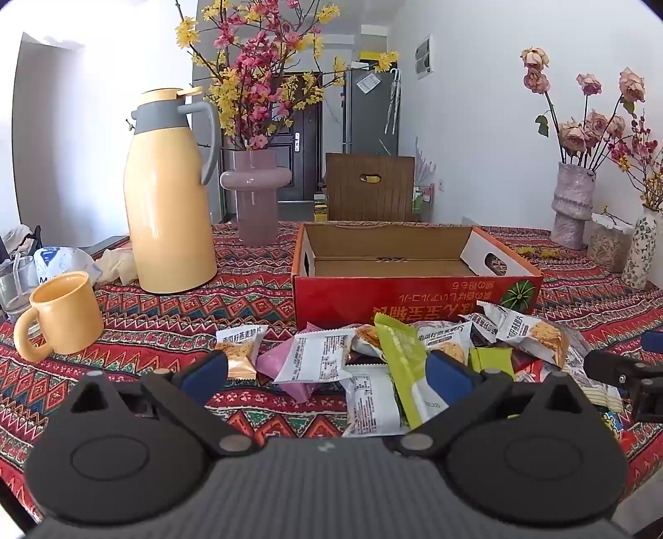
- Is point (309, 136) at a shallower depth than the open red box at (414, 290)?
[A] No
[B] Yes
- [A] No
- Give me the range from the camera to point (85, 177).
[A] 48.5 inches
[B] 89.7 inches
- [B] 89.7 inches
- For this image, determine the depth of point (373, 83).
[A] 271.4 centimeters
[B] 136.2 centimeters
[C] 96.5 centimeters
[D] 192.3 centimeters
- [A] 271.4 centimeters
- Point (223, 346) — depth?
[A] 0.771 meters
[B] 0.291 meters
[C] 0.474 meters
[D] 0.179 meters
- [B] 0.291 meters
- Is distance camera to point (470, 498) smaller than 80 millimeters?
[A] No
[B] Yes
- [B] Yes
